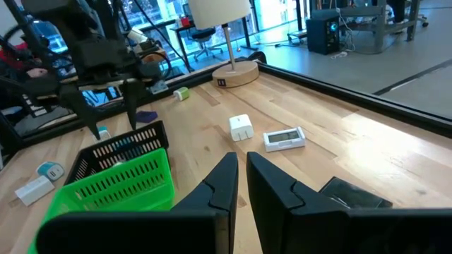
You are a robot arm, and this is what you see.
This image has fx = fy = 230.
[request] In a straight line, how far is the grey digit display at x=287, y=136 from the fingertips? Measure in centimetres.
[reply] 27.0
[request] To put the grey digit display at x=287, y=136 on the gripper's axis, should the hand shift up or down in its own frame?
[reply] down
